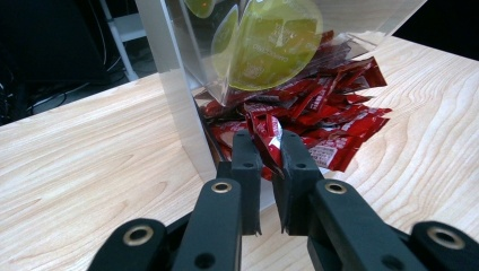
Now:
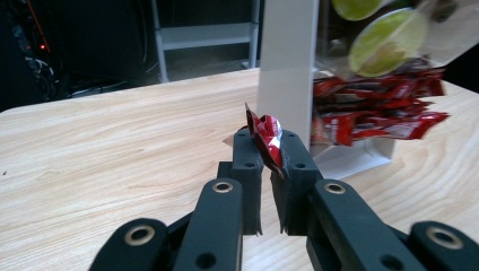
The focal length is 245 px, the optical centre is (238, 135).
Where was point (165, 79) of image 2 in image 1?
[131, 73]
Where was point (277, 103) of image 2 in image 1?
[182, 122]
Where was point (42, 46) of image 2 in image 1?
out of view
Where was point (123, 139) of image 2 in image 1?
[17, 188]
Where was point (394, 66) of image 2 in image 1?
[295, 70]
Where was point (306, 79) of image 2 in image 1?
[188, 100]
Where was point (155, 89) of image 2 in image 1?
[71, 109]
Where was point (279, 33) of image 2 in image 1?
[153, 35]
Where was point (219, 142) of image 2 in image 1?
[137, 172]
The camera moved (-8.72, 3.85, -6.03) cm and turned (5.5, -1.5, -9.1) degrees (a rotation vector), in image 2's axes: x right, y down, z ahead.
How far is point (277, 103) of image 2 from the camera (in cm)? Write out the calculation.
In image 1: (182, 122)
Lens distortion: small
Without the rotation = (182, 122) rotated by (-5.5, 1.5, 9.1) degrees = (190, 137)
Shift in x = 190 - 277 = -87 px
Pixels from centre = 190 - 238 = -48 px
Depth = (focal length * move right - pixels from centre * move ahead) / shift = (245 * (-8.72) - (-48) * (-6.03)) / (-87) = (-2136.4 - 289.44) / (-87) = -2425.84 / (-87) = 27.9 cm
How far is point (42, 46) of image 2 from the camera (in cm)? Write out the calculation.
In image 1: out of view, so can't triangulate
Estimated depth ≈ 135.3 cm
